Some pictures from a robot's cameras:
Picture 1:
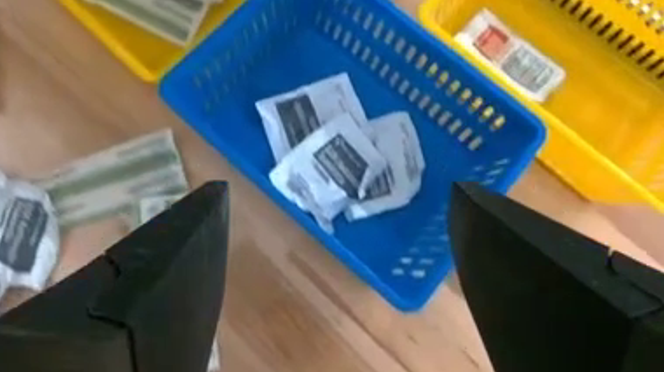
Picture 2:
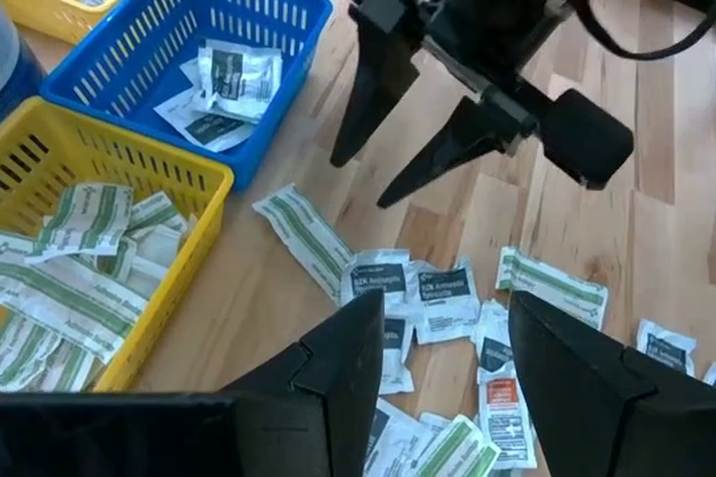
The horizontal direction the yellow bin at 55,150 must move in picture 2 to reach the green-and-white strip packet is right.
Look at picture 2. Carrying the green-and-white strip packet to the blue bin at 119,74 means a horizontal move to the left in the frame.
